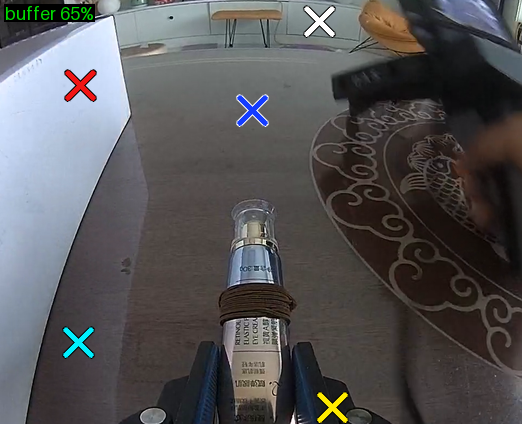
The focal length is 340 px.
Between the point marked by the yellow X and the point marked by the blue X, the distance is 0.26 m.
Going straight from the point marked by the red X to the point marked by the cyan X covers 0.15 m.
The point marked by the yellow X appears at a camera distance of 0.07 m.
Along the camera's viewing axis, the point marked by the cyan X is 0.12 m out.
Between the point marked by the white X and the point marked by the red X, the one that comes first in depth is the point marked by the red X.
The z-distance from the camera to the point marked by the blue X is 0.29 m.
